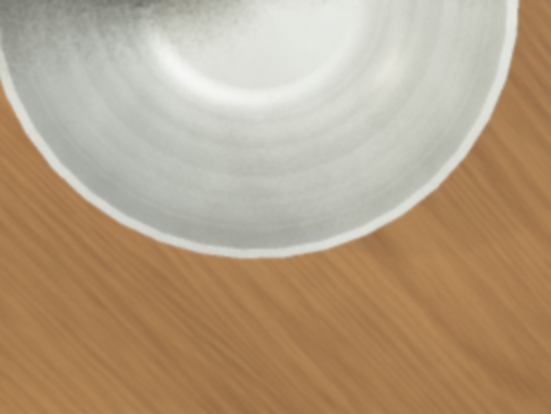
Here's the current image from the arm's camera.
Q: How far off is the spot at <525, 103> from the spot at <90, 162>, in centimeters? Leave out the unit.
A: 14.7
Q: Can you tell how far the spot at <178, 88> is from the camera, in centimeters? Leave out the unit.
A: 36.4
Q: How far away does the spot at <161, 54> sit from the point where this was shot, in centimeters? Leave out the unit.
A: 35.9
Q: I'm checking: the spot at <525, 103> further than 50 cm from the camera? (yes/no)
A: no
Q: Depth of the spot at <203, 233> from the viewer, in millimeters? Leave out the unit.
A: 351
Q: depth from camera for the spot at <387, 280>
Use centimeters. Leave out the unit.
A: 39.8
